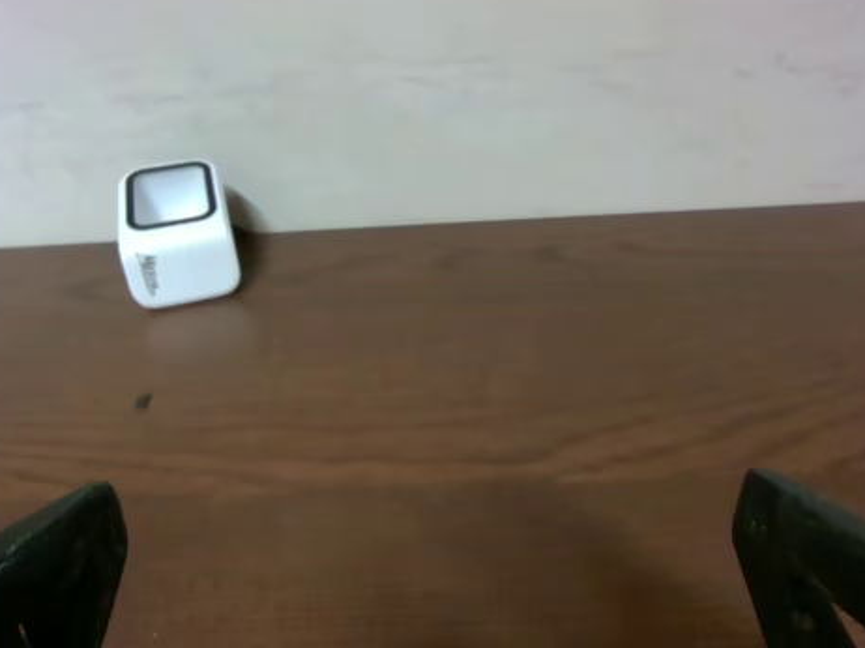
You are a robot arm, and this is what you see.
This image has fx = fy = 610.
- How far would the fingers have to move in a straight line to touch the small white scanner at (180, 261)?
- 43.0 centimetres
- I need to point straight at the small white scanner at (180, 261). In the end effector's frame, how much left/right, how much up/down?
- left: 18.9 centimetres, down: 9.2 centimetres
